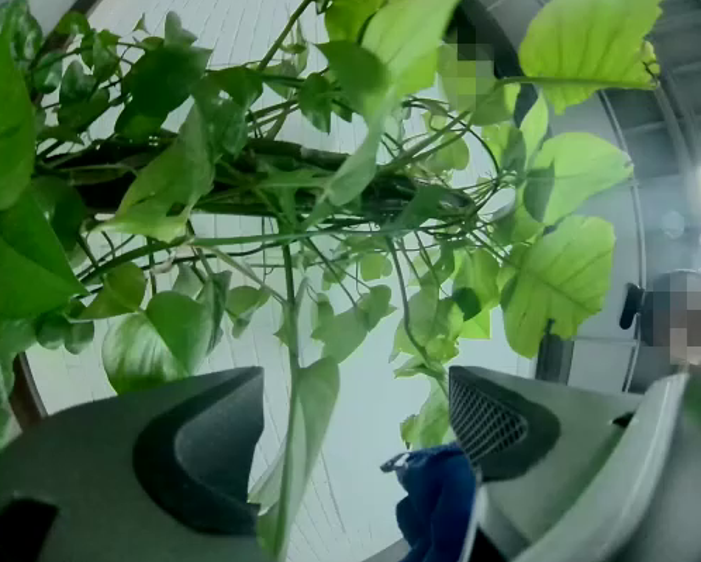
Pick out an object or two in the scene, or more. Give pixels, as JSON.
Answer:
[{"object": "hanging narrow leaf", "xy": [290, 433]}, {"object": "cloth", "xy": [432, 528]}]

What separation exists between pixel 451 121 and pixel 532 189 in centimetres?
17.3

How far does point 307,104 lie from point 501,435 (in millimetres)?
257

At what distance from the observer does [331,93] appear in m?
0.167

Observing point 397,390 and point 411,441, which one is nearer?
point 411,441

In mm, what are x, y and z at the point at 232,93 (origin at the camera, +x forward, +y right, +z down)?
(103, -82, -126)

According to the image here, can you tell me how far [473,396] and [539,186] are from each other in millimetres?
361

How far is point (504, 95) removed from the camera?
0.178m

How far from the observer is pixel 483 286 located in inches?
15.20

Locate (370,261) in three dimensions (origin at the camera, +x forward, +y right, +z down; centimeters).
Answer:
(54.3, 5.2, -5.1)

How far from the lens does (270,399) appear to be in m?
0.616

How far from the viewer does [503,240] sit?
1.092 feet

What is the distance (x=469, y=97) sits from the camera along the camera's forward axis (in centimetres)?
20.3

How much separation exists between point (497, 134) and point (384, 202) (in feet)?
0.870

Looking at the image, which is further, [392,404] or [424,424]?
[392,404]

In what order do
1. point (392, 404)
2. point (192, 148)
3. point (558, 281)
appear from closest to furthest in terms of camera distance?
point (192, 148) → point (558, 281) → point (392, 404)

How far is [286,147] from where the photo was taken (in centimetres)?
22.8

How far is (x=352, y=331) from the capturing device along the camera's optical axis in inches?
10.39
